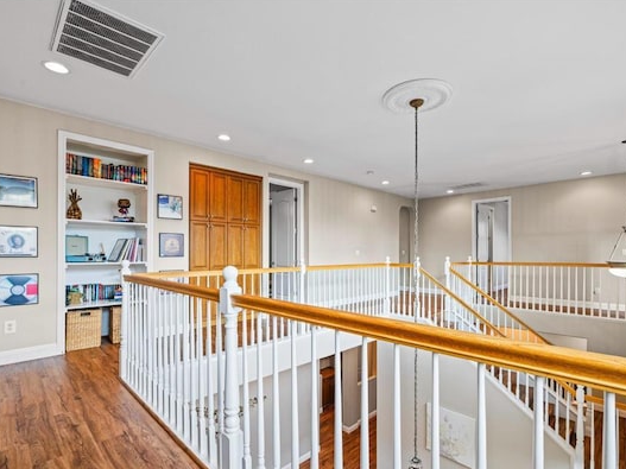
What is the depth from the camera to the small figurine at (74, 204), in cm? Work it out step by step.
Edges: (76, 189), (73, 219)
Physical size parallel to the image plane ≈ 33.6 cm
Apparent size = √((76 - 73)² + (219 - 189)²) = 30 px
Focal length ≈ 340 px
Distance from the camera = focal length × physical size / apparent size = 340 × 33.6 / 30 = 380.8 cm
